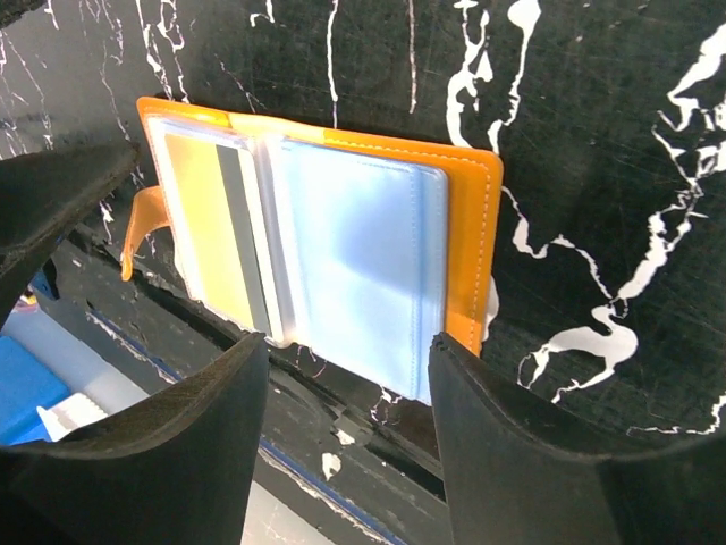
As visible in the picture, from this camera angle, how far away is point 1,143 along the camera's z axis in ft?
1.063

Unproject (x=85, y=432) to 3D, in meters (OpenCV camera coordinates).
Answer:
(-0.043, 0.025, 0.074)

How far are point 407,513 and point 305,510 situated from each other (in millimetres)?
96

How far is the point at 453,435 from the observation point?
112mm

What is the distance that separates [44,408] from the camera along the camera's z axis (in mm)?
520

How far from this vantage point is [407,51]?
135mm

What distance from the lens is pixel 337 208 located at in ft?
0.547

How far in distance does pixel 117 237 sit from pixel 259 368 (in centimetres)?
20.7

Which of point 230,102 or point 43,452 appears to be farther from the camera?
point 230,102

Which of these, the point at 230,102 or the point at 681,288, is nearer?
the point at 681,288

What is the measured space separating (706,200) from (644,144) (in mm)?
19

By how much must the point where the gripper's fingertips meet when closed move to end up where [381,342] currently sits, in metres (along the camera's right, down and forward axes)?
(0.012, 0.006, 0.038)

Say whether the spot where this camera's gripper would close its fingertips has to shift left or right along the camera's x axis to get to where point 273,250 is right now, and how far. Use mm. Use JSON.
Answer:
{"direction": "left", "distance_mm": 30}

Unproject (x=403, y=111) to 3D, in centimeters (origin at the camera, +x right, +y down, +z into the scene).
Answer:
(1.2, -4.7, 14.5)

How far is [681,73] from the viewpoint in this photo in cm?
10.4

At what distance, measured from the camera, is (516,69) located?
0.400 ft

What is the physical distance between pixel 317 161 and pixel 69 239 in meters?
0.271

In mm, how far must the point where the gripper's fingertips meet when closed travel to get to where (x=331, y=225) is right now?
44

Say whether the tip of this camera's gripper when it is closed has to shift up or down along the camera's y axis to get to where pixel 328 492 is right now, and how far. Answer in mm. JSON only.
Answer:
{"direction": "down", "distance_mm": 114}

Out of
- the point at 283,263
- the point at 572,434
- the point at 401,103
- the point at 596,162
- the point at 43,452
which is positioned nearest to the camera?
the point at 43,452

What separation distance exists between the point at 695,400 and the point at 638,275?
1.62 inches

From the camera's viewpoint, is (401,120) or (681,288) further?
(401,120)

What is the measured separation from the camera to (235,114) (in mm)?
180

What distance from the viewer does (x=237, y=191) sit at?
0.187m

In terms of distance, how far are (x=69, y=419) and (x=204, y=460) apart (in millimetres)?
519

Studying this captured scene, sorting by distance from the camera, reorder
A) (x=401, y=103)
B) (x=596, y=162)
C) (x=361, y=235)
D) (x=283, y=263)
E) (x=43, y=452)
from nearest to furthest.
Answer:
(x=43, y=452) < (x=596, y=162) < (x=401, y=103) < (x=361, y=235) < (x=283, y=263)

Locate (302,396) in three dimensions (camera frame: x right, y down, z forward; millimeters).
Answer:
(-34, 68, 270)
